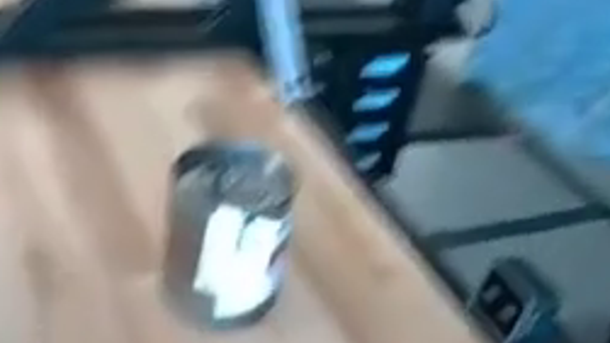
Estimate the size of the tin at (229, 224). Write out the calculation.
Real size ≈ 11.9 cm
Opposite edges: (221, 328), (236, 141)
Apparent size = √((236 - 221)² + (328 - 141)²) = 188 px
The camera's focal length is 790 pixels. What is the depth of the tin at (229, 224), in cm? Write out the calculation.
Depth = focal length × real size / apparent size = 790 × 11.9 / 188 = 50.0 cm
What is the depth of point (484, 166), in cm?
262.0
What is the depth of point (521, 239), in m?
2.323
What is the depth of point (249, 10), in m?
0.791
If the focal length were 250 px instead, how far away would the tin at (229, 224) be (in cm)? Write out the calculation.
Depth = focal length × real size / apparent size = 250 × 11.9 / 188 = 15.8 cm
